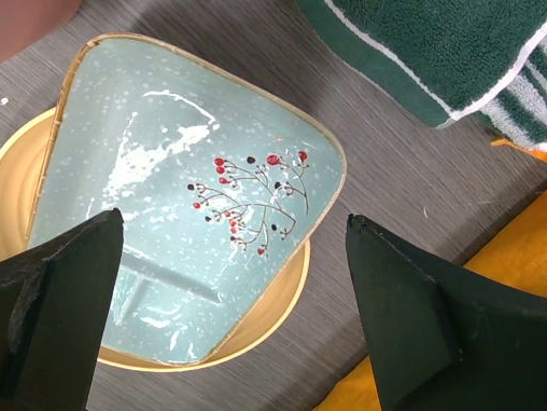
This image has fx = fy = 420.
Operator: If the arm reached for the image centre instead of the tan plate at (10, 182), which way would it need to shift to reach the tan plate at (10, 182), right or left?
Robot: Left
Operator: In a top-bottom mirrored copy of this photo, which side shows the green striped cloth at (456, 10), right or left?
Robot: Right
